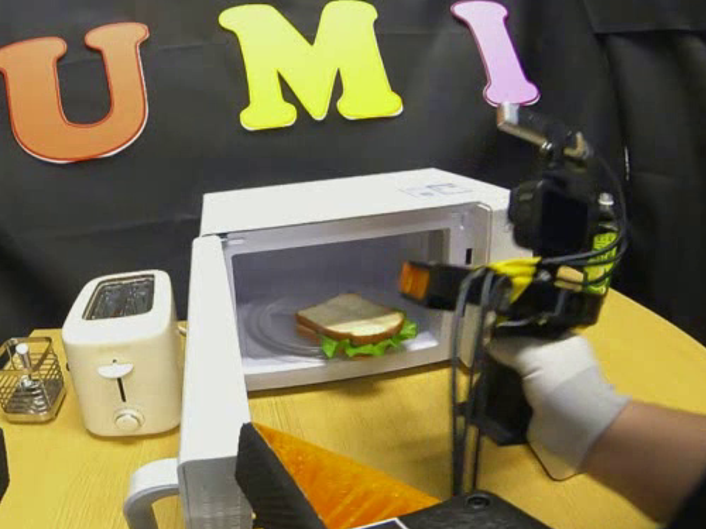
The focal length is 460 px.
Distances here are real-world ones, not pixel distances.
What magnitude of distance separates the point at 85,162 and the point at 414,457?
722 mm

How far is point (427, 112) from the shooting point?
910 millimetres

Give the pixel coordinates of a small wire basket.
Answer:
[27,380]

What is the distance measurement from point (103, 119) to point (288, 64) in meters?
0.373

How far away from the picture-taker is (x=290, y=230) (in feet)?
1.470

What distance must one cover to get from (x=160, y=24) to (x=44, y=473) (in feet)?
2.734

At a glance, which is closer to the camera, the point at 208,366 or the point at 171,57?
the point at 208,366

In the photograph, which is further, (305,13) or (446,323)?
(305,13)

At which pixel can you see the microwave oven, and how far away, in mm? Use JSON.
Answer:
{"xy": [348, 281], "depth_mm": 714}

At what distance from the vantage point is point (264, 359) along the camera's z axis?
55.5 cm

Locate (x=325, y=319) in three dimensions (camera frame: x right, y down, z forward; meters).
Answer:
(-0.033, 0.078, 0.578)

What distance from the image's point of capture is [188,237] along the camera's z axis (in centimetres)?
77.8

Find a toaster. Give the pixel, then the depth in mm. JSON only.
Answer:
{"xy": [117, 351], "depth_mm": 381}

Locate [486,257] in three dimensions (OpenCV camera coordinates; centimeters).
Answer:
(16.3, -0.7, 52.7)

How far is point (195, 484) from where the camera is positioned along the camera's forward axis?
0.143 meters

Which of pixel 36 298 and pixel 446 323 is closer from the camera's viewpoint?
pixel 446 323

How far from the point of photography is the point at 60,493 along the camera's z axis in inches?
12.73

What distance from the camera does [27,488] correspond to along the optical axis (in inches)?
12.37

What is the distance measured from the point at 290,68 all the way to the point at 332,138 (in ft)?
0.568

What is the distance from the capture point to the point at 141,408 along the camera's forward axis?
414 mm
